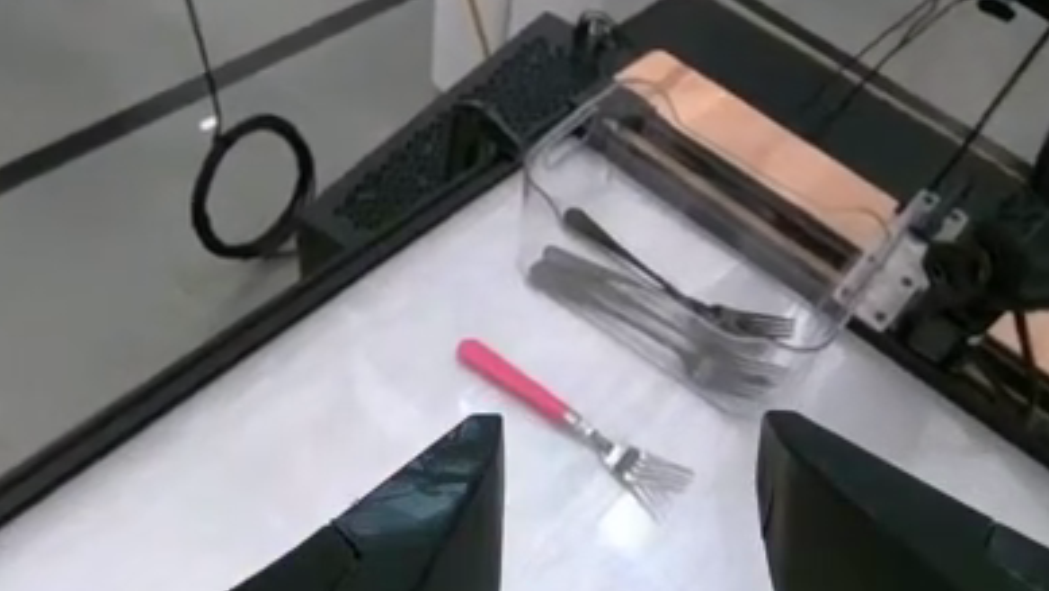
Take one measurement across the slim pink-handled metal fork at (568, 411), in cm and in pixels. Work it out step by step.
Actual size ≈ 17.5 cm
Endpoints: (484, 343), (673, 495)
Size in the image = √((673 - 484)² + (495 - 343)²) = 243 px
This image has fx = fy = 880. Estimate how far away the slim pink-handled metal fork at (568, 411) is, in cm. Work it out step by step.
Depth = focal length × actual size / size in the image = 880 × 17.5 / 243 = 63.4 cm
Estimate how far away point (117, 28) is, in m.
2.129
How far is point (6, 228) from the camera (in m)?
1.706
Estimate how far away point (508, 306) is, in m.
0.687
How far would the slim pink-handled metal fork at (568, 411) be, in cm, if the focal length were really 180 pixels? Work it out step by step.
Depth = focal length × actual size / size in the image = 180 × 17.5 / 243 = 13.0 cm
